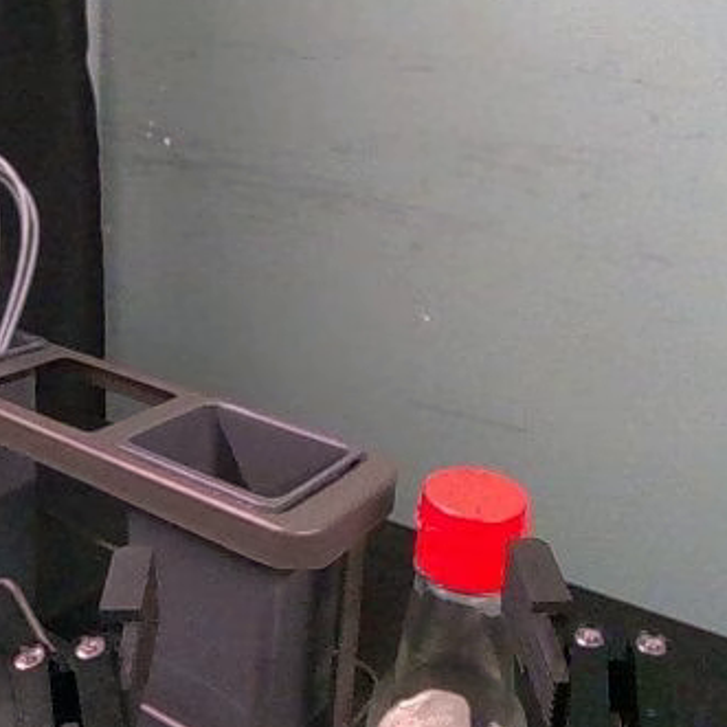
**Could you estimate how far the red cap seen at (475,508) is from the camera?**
The depth is 227 millimetres.

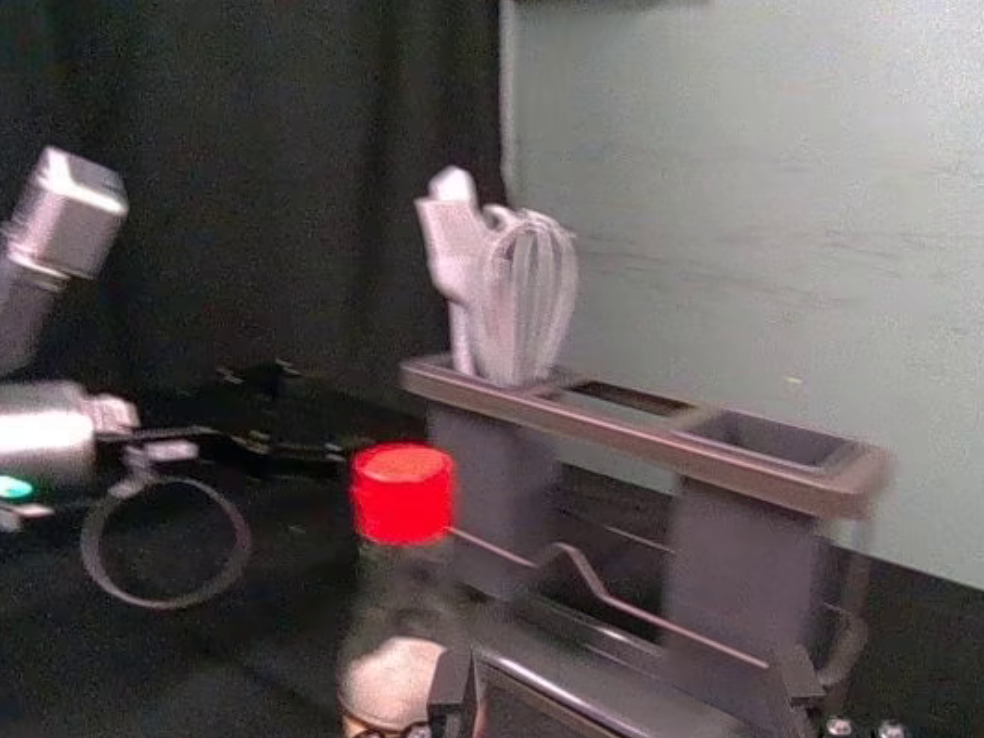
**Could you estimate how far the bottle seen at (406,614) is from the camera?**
The depth is 229 millimetres.

